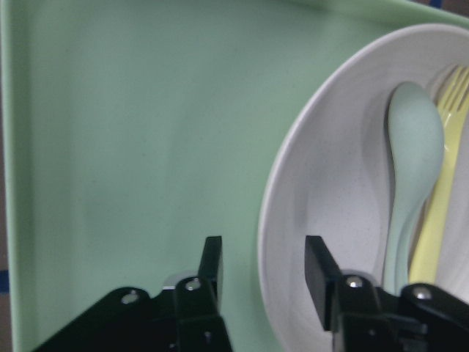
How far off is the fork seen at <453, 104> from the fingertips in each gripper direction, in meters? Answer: right 0.114; up 0.070; forward 0.064
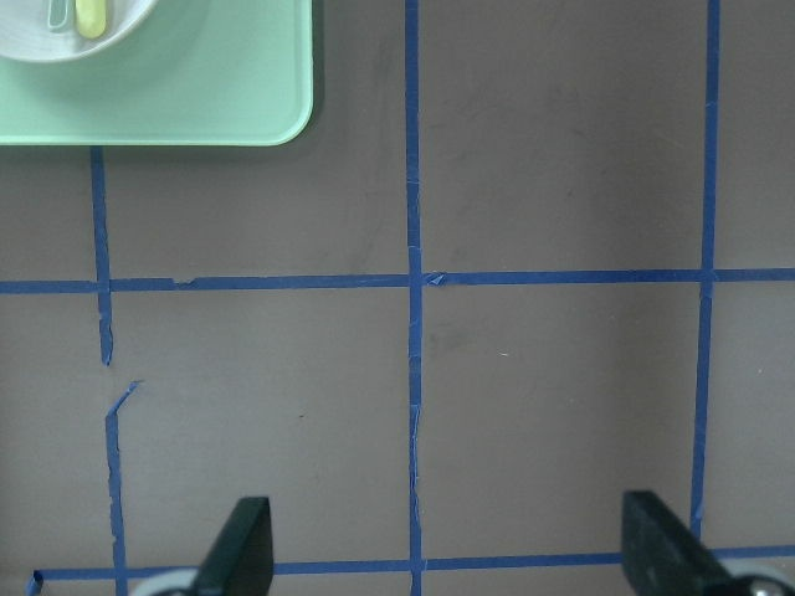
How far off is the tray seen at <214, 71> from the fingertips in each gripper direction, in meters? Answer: left 0.156; up 0.202; forward 0.299
